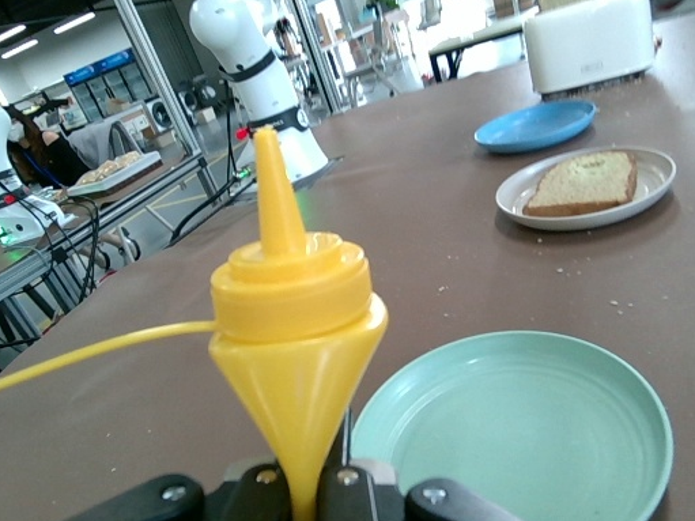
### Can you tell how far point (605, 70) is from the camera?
0.999 m.

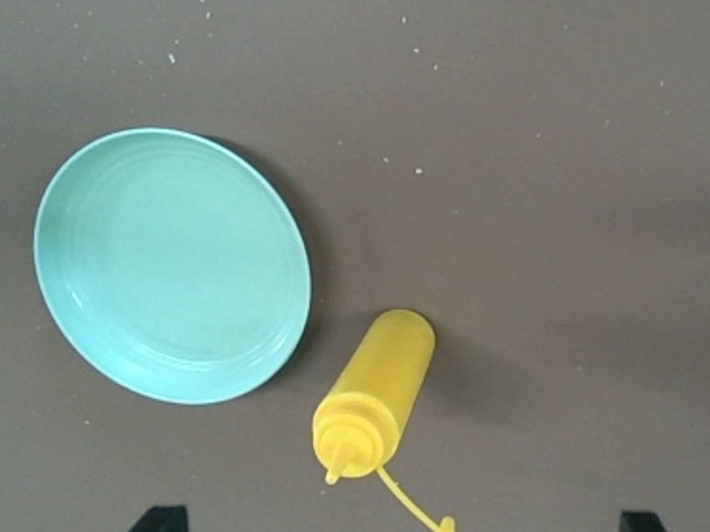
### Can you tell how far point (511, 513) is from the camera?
0.546 m.

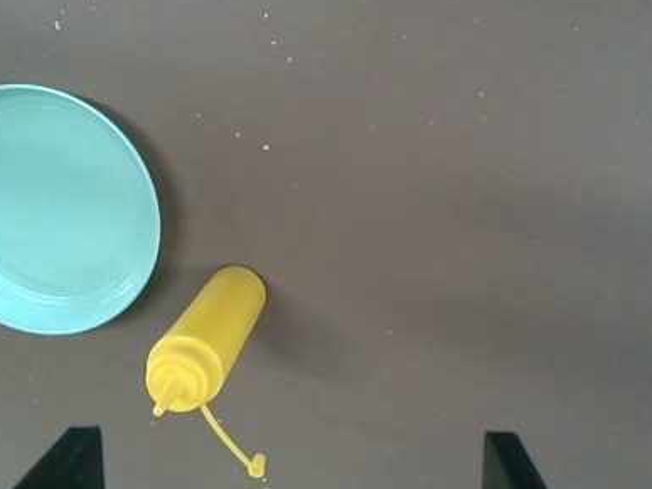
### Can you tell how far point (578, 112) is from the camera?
0.456 m.

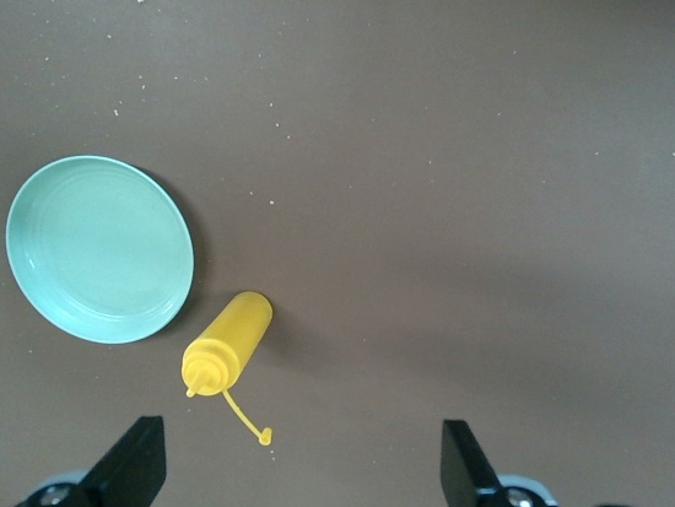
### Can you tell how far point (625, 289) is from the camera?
0.480 m.

